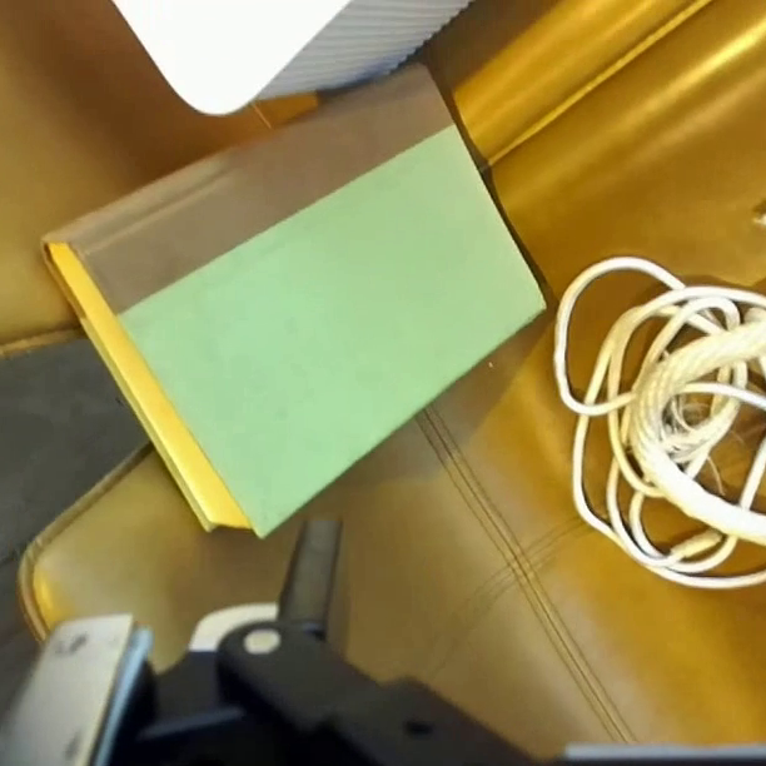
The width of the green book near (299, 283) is six inches.
